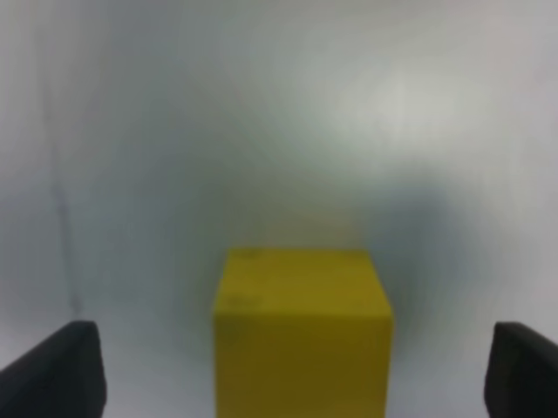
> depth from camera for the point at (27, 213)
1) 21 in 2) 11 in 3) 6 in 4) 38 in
3
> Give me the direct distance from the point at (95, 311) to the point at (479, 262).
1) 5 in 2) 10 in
1
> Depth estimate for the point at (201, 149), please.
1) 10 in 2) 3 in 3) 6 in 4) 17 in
3
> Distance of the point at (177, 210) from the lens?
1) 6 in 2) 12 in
1
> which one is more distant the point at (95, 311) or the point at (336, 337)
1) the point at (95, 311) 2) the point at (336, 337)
1
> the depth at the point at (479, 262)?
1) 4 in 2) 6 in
2
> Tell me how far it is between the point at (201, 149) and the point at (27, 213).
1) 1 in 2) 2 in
2
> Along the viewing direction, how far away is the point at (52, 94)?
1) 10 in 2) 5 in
2
